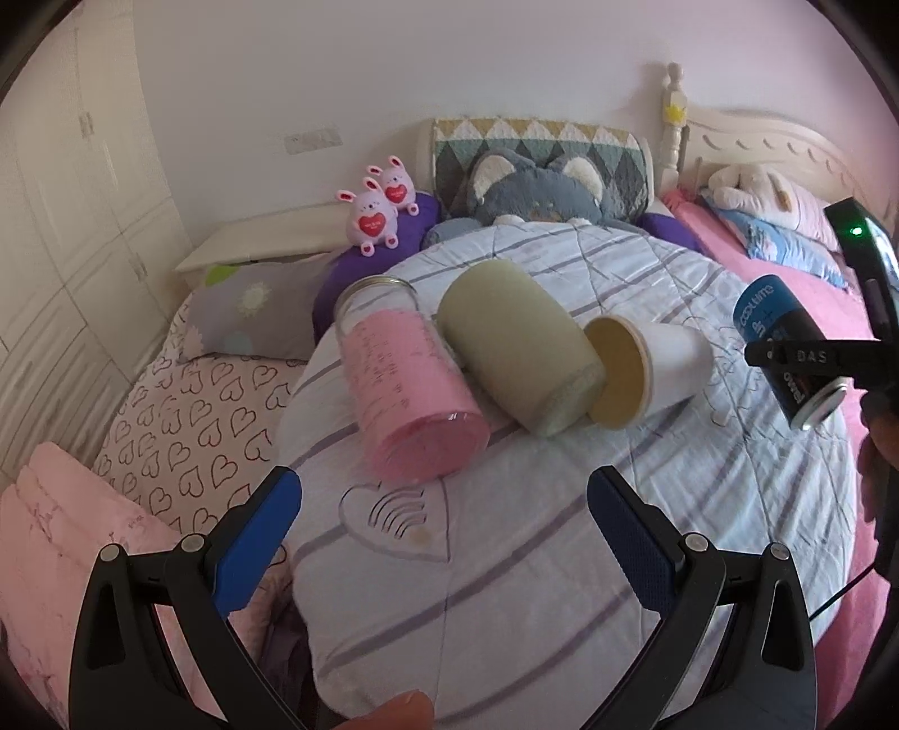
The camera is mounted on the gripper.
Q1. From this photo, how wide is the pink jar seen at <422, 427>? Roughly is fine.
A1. 59 mm

